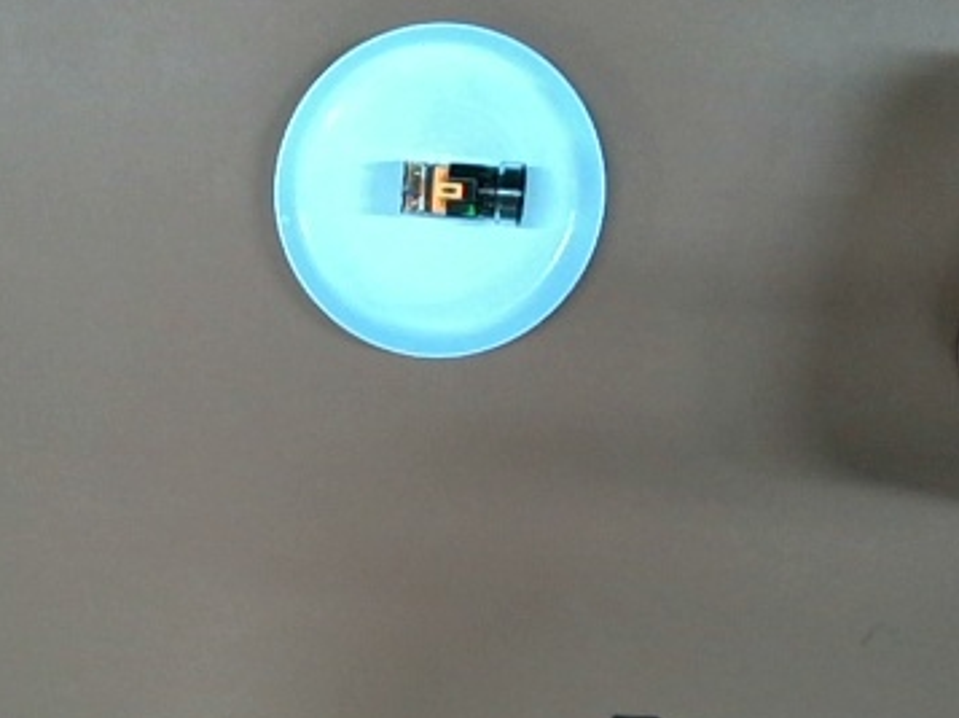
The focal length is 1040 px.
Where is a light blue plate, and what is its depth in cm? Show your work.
Location: (428, 92)
Endpoints: (439, 25), (439, 356)
Apparent span = 356 - 25 = 331 px
Real span ~ 18.5 cm
Distance = focal length * real span / apparent span = 1040 * 18.5 / 331 = 58.1 cm
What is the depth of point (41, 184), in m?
0.606
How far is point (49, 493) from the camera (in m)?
0.648
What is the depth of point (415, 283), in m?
0.611
